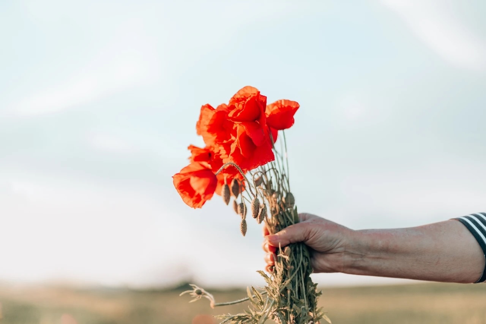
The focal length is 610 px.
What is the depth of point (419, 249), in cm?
90.6
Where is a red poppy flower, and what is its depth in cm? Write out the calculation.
Location: (215, 166)
Endpoints: (189, 145), (243, 189)
Apparent size = √((243 - 189)² + (189 - 145)²) = 70 px
True size ≈ 9.0 cm
Distance = focal length × true size / apparent size = 610 × 9.0 / 70 = 78.4 cm
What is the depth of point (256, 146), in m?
0.76
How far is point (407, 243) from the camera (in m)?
0.91
